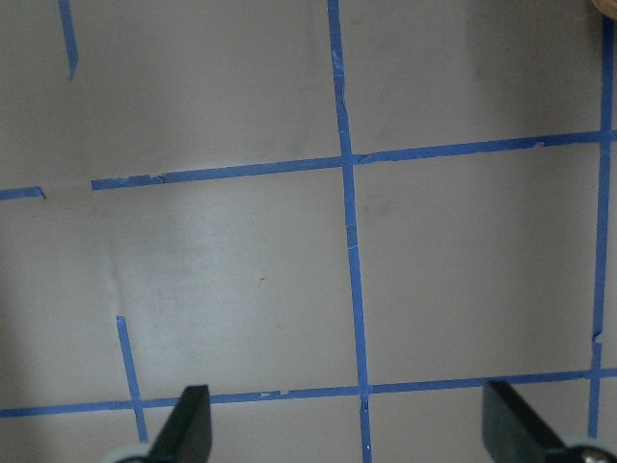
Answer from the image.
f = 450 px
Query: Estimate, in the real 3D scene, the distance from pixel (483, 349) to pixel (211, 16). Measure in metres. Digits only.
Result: 0.412
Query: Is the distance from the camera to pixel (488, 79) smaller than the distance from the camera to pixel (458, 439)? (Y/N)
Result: Y.
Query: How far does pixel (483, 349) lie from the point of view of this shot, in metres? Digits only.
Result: 0.456
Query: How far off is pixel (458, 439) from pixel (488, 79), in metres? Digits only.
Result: 0.367
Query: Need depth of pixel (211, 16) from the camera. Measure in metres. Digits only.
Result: 0.398
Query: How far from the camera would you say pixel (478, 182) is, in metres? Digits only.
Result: 0.420
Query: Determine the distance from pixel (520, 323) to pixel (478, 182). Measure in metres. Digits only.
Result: 0.150
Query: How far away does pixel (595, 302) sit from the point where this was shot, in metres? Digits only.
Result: 0.441
